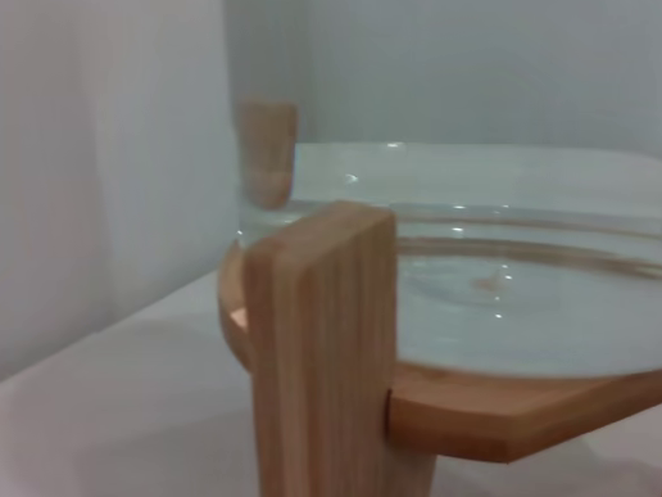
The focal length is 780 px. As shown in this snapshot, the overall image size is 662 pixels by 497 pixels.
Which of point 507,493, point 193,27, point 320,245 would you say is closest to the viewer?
point 320,245

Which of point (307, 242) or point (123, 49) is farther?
point (123, 49)

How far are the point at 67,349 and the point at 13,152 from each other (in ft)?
0.339

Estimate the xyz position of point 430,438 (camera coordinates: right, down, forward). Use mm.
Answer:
(21, 41, 168)

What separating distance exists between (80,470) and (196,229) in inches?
7.81

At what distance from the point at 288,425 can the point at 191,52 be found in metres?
0.340

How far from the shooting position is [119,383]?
0.371 meters

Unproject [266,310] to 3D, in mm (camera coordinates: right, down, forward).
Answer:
(-12, 11, 140)

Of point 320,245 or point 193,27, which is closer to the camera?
point 320,245

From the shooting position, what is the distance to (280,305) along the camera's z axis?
0.139 meters

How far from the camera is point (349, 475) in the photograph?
163mm

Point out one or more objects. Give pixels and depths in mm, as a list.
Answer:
- stand (323,367): 148 mm

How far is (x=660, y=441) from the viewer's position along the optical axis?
1.073 feet

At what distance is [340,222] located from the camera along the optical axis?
0.152m

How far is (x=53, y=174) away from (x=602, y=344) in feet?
0.950

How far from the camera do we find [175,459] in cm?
31.8

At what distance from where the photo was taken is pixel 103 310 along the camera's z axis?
432mm

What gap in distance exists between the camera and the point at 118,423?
0.341 metres
